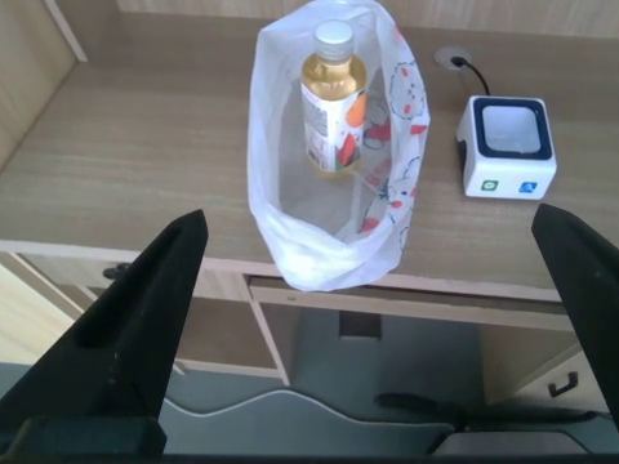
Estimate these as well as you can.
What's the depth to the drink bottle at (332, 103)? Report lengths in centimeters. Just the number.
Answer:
41.6
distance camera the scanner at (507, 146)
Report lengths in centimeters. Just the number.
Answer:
46.2
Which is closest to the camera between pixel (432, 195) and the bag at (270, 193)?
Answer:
bag at (270, 193)
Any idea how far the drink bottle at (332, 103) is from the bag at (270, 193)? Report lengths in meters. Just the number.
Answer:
0.111
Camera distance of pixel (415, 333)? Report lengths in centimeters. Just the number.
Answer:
110.2
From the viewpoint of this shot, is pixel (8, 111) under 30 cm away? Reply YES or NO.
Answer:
NO
